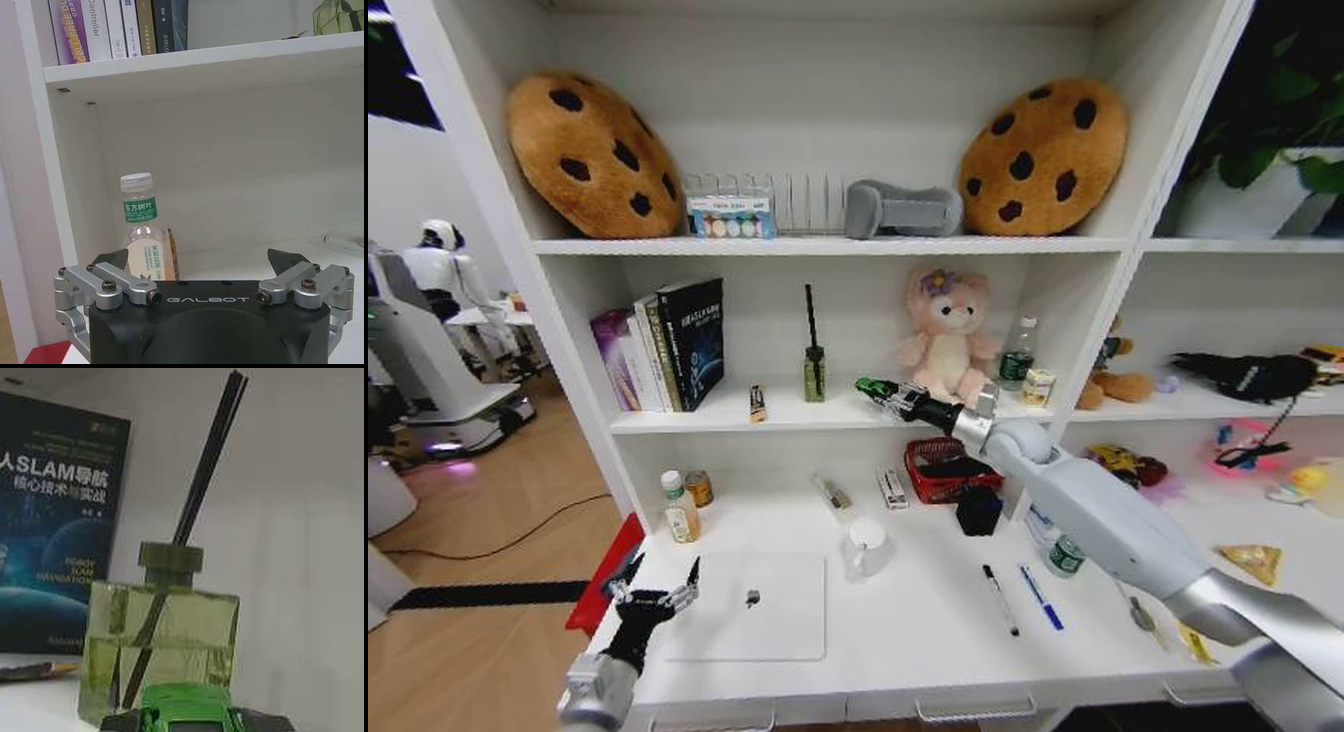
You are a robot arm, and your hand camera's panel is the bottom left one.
The z-distance from the camera to the surface at (200, 610) is 36.1 centimeters.
The z-distance from the camera to the pale green reed diffuser at pixel (159, 628) is 34.5 centimeters.
The z-distance from the camera to the surface at (323, 392) is 43.8 centimeters.
The z-distance from the camera to the surface at (99, 537) is 61.7 centimeters.
The z-distance from the camera to the surface at (22, 649) is 58.8 centimeters.
The z-distance from the camera to the surface at (180, 638) is 35.2 centimeters.
